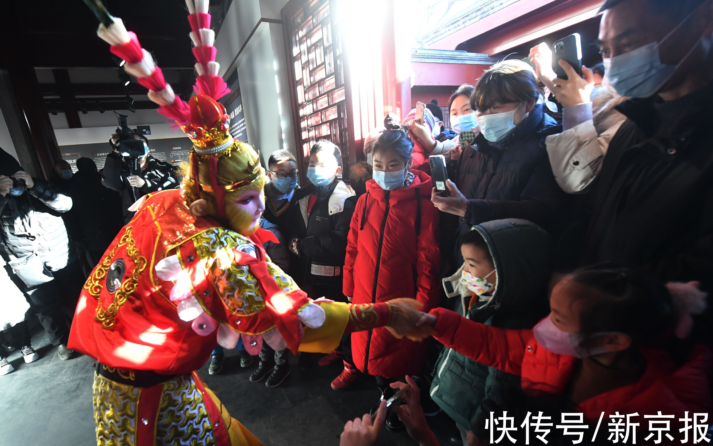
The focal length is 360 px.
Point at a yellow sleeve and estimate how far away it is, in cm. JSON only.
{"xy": [326, 330], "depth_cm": 74.3}
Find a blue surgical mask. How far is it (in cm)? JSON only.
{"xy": [642, 69], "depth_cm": 64.7}
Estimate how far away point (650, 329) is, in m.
0.59
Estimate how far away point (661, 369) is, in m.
0.60
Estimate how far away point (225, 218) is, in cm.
80.9
